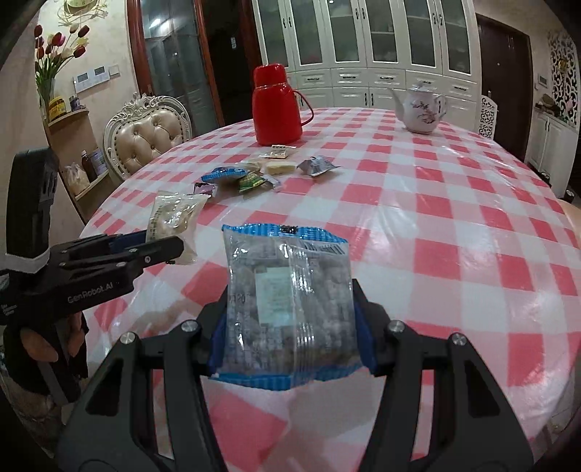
Query: Guess how far the blue-edged packet at (288, 301) is from the lens. Answer in m. Roughly is fine.
Result: It's roughly 0.09 meters from the lens.
Query: I'm wondering how far pixel (479, 192) is from the blue-edged packet at (288, 301). Answer in m. Roughly is fine.
Result: approx 0.39 meters
Query: What distance is pixel (479, 192) from the camera at (m)? Roughly is fine.
Result: The depth is 0.29 meters.
